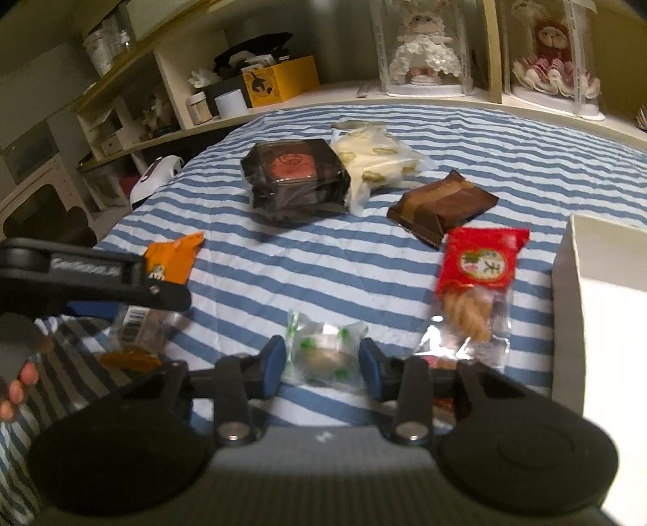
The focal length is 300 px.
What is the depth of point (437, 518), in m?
0.033
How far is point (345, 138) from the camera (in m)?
0.280
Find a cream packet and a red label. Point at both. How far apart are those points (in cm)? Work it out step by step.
Cream packet: pixel (376, 162), depth ≈ 24.2 cm
Red label: pixel (297, 178), depth ≈ 21.7 cm
Difference across the image ≈ 6.9 cm
Depth difference = 24.2 - 21.7 = 2.5 cm
Total distance = √(difference across the image² + depth difference²) = √(6.9² + 2.5²) = 7.3 cm
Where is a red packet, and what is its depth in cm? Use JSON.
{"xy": [481, 275], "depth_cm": 15.1}
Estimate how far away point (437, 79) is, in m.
0.388
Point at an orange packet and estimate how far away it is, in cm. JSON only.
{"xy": [174, 259], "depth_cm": 21.5}
